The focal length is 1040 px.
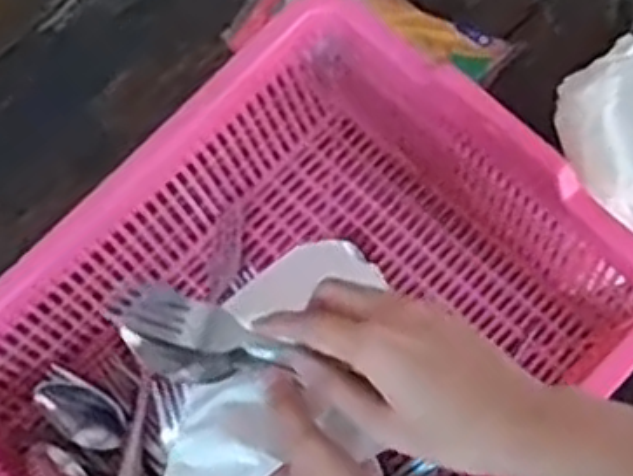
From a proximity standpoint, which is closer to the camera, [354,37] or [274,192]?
[354,37]

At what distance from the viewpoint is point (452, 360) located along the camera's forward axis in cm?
43.5

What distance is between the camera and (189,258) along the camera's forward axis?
28.64 inches

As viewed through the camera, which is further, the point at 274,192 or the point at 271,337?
the point at 274,192

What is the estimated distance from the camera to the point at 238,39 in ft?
2.586

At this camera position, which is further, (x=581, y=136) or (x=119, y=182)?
(x=119, y=182)

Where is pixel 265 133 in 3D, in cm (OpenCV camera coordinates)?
(-3.4, -7.2, 74.4)

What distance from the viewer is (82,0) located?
0.823 m

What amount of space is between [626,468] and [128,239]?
407mm

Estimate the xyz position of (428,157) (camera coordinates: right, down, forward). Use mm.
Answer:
(76, -54, 702)

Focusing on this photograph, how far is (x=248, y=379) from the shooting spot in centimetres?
50.4

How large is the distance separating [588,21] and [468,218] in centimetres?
17.5

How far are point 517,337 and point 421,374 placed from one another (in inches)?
10.53

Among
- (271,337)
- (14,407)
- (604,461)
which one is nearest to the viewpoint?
(604,461)

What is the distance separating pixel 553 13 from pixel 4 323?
0.444m

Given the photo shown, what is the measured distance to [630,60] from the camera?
2.223 feet

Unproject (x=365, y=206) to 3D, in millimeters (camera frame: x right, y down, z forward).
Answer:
(35, -22, 729)

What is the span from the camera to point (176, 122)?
2.437ft

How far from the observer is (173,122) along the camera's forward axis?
746 mm

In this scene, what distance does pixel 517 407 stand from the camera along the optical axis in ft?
1.414

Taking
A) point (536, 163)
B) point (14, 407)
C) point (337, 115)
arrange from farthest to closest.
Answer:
point (337, 115), point (14, 407), point (536, 163)

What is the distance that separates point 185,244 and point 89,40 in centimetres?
19.2
